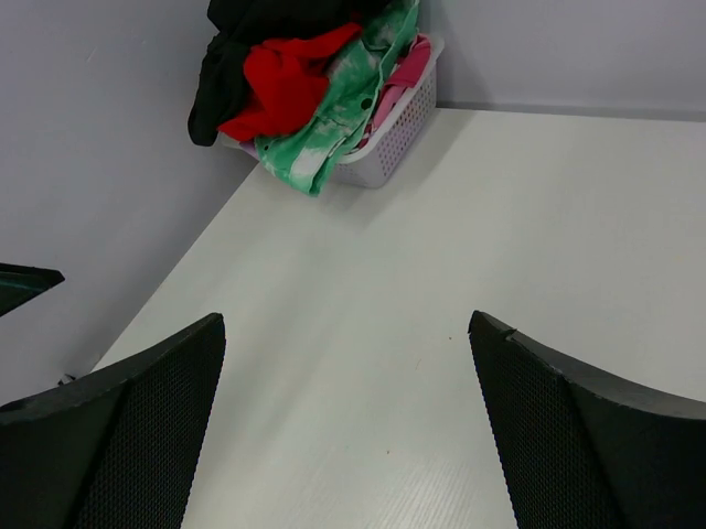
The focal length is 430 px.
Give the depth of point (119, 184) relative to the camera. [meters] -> 0.744 meters
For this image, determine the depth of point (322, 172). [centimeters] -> 56.3 centimeters
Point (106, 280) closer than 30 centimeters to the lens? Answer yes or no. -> no
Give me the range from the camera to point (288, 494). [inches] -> 18.1 inches
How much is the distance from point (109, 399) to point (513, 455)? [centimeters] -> 9.8 centimeters
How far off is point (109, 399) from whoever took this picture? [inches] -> 3.2 inches
